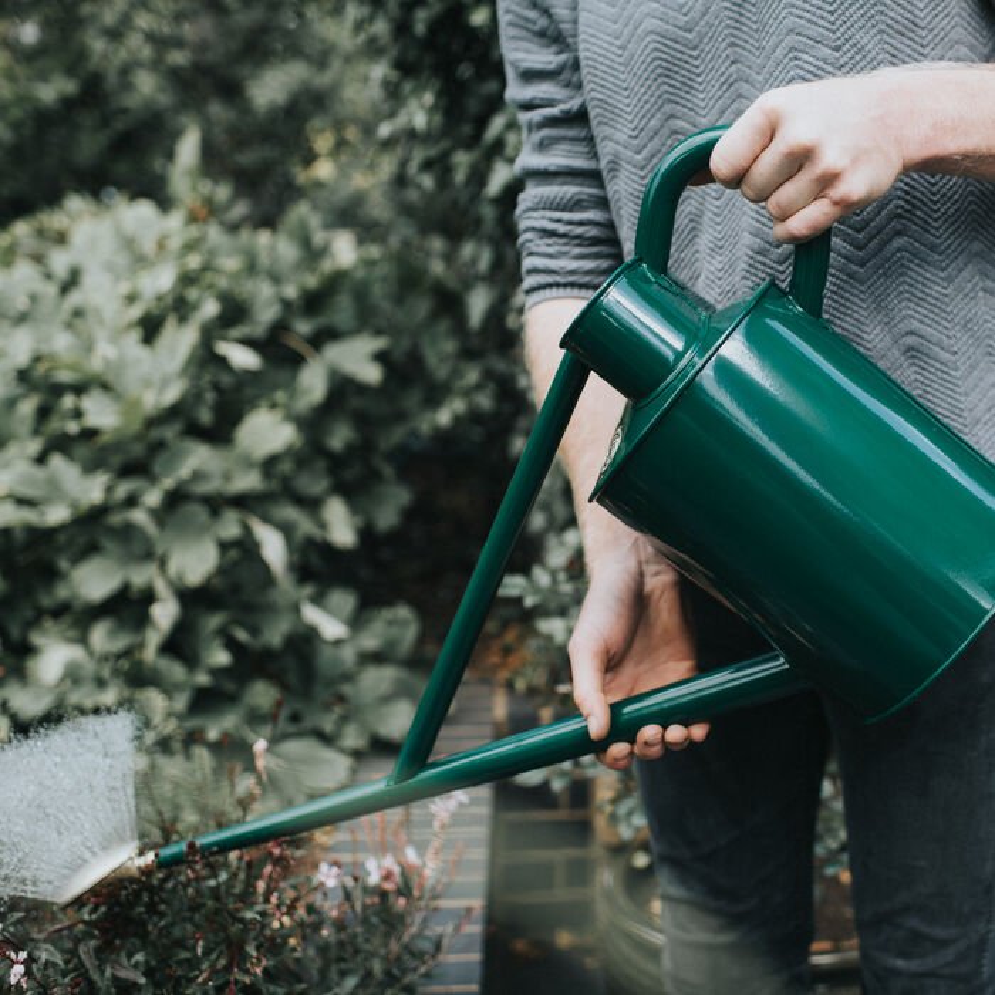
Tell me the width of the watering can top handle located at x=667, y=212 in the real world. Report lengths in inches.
5.5 in.

